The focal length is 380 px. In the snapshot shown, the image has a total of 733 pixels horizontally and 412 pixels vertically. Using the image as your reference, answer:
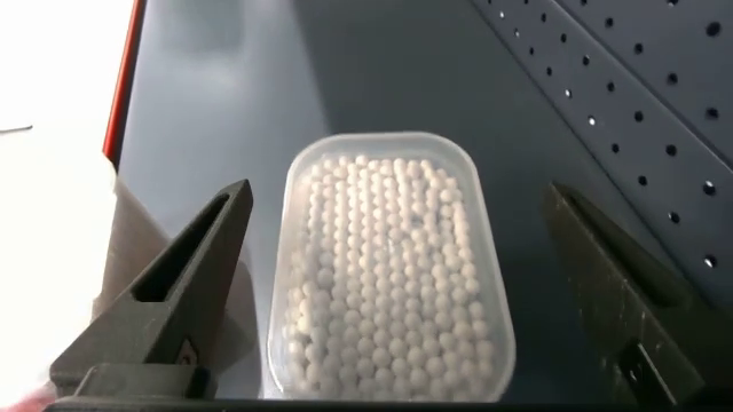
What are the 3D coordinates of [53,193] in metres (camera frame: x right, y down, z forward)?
(-0.098, -0.004, 0.118)

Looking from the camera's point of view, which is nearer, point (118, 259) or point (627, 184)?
point (118, 259)

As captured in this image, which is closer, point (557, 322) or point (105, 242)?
point (105, 242)

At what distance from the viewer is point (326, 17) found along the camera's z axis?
32.7 cm

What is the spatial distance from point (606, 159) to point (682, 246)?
0.062 metres

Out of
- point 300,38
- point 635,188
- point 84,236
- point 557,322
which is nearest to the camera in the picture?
point 84,236

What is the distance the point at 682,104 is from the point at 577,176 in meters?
0.061

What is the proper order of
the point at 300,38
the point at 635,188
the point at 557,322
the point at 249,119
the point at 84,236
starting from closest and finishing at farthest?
the point at 84,236 < the point at 557,322 < the point at 635,188 < the point at 249,119 < the point at 300,38

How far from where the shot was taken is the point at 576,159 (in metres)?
0.230

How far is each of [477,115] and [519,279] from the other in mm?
119

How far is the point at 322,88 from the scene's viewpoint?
0.893ft

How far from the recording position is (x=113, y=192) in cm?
12.7

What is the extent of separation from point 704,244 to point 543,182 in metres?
0.078

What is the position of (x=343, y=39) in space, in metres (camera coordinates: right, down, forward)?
(-0.019, -0.137, 0.308)

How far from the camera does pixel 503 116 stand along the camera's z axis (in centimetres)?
25.3

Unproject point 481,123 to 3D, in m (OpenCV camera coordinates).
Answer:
(0.077, -0.056, 0.250)

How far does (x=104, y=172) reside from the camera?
0.425ft

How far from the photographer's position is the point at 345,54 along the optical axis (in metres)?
0.295

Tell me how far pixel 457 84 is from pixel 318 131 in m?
0.108

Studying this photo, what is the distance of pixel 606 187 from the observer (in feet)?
0.715

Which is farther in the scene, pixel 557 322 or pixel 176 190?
pixel 176 190

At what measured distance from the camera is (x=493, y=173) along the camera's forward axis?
226 mm

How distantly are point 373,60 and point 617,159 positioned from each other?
180 mm
